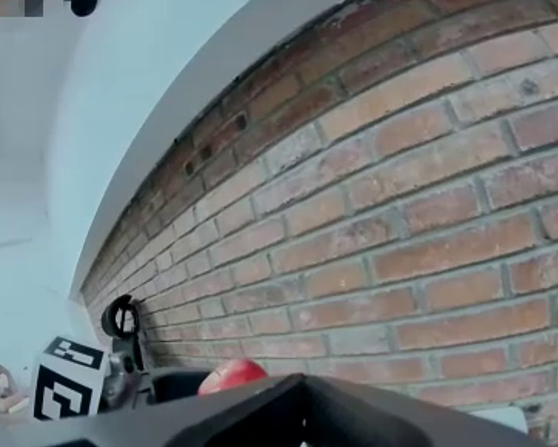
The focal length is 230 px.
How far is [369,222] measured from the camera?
322mm

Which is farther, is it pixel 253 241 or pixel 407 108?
pixel 253 241

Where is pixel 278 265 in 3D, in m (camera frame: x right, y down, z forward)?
(-0.002, 0.078, 0.426)

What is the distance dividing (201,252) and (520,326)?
24.95 inches

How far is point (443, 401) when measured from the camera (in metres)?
0.245

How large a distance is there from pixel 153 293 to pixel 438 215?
85.3 cm

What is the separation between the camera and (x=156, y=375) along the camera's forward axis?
0.720 ft

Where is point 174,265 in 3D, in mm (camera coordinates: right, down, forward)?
(-299, 113, 647)

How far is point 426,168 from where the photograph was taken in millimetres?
271

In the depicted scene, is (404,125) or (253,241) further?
(253,241)

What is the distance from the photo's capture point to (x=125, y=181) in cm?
59.0

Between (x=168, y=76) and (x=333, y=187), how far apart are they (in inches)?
13.25

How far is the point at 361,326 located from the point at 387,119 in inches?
12.48

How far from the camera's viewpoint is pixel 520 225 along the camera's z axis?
7.79 inches

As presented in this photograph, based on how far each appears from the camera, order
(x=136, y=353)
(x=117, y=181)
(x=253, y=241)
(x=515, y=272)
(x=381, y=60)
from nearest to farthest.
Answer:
(x=515, y=272) < (x=381, y=60) < (x=253, y=241) < (x=117, y=181) < (x=136, y=353)

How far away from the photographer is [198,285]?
0.586m

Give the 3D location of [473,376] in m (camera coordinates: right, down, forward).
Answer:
(0.283, 0.218, 0.221)

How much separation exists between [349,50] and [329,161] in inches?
7.20

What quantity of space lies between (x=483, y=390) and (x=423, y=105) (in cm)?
43.0

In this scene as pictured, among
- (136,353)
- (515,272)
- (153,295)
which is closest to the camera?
(515,272)

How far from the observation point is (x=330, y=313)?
1.201 feet

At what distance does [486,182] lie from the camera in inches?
8.84

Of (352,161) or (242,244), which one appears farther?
(242,244)
